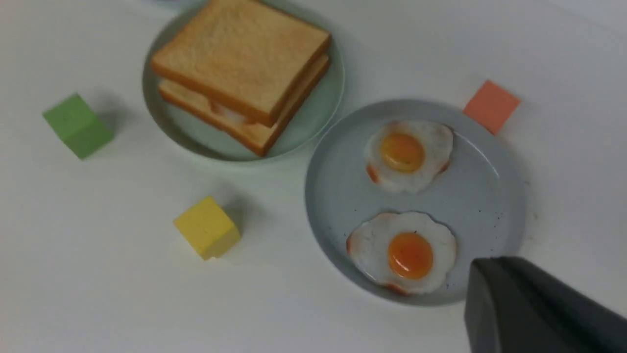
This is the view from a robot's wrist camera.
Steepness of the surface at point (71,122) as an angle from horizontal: 1°
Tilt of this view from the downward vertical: 24°
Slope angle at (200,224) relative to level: 1°
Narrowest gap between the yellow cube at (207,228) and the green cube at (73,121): 11 cm
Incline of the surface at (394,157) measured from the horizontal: 8°
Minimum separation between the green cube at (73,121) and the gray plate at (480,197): 18 cm
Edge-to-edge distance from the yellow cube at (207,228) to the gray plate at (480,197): 6 cm
